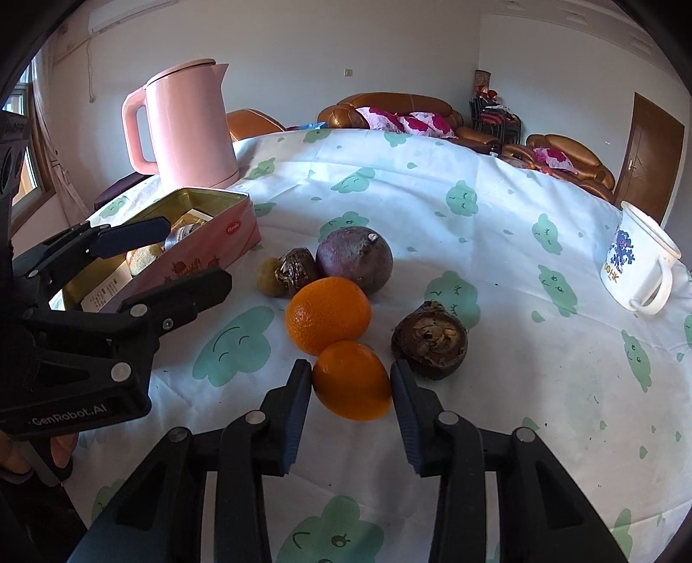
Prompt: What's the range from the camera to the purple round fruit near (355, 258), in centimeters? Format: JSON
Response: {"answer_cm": 15.8}

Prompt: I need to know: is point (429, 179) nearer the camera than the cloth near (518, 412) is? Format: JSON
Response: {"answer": false}

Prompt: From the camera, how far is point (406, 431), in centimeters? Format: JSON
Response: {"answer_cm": 8.5}

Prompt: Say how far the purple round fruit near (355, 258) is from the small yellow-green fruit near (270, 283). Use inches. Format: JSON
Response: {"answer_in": 2.5}

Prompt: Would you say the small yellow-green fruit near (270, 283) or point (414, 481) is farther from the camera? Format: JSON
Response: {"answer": "small yellow-green fruit near (270, 283)"}

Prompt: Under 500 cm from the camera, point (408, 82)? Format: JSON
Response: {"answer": true}

